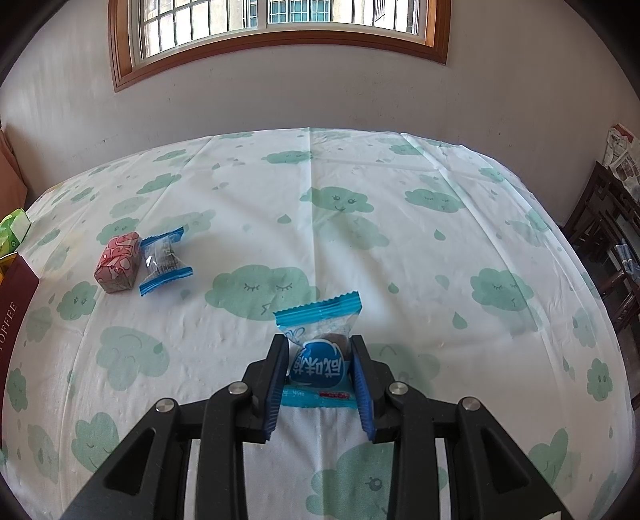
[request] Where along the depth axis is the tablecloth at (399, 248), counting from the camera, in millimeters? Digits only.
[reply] 182
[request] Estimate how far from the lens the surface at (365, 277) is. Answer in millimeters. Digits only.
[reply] 162
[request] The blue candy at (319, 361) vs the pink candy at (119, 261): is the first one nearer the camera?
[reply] yes
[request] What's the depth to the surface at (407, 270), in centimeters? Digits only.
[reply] 16.7
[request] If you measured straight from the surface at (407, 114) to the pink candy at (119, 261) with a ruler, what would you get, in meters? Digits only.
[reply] 1.130
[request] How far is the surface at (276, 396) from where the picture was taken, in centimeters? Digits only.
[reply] 7.8
